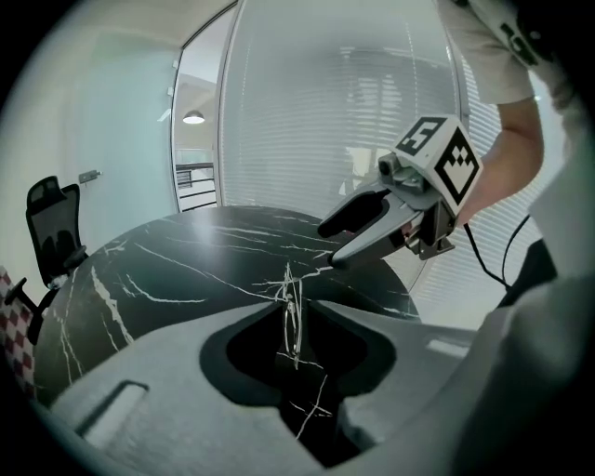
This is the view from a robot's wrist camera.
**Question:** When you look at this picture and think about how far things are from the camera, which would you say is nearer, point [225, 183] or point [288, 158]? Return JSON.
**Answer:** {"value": "point [288, 158]"}

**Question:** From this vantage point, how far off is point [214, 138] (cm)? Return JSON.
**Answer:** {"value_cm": 64.9}

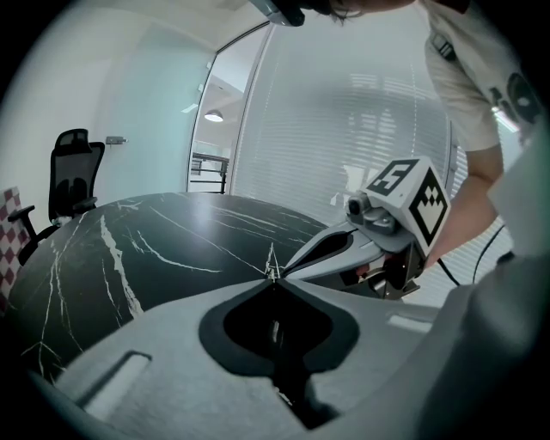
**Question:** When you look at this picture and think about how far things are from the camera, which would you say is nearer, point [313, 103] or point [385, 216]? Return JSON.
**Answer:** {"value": "point [385, 216]"}

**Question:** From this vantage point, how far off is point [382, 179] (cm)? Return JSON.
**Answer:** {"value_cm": 11.9}

